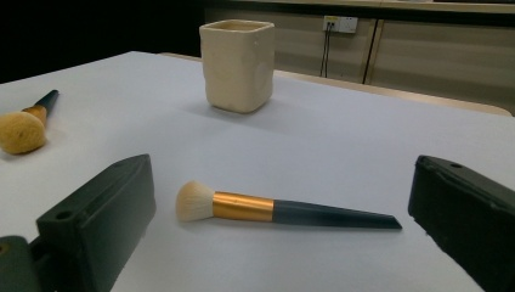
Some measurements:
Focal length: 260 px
- If this were one lens of a stereo pair, which would show the smaller disparity between left and right images: the gold ferrule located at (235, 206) or the cup?
- the cup
- If the robot must push one through a tight opening, which is the riskier choice, the cup or the gold ferrule?
- the cup
- Holding which one near the lens would still let the robot see more of the scene, the gold ferrule or the cup?
- the gold ferrule
- In a depth map coloured red for near and blue for far, would the gold ferrule be redder than the cup?
- yes
